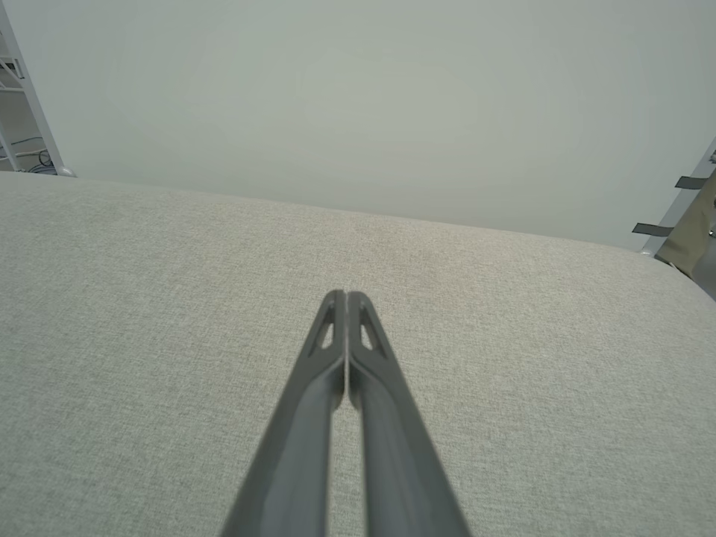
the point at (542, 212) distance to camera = 680 millimetres
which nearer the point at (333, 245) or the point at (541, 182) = the point at (333, 245)
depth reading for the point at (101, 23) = 560 millimetres
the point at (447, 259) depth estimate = 393 millimetres
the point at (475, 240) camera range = 441 millimetres
